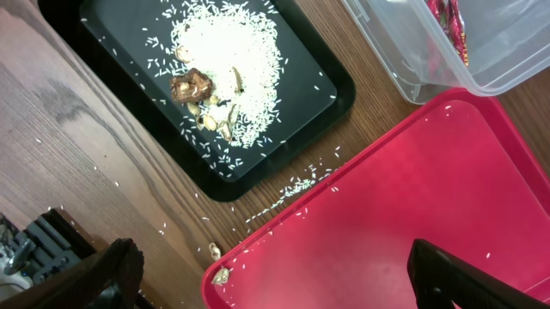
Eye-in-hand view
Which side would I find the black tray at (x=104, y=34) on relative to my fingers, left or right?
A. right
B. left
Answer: B.
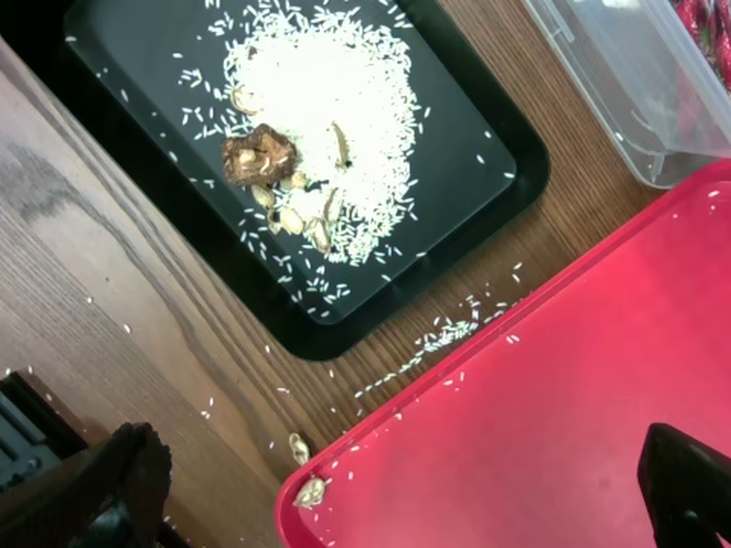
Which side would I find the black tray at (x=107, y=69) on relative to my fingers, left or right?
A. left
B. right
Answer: A.
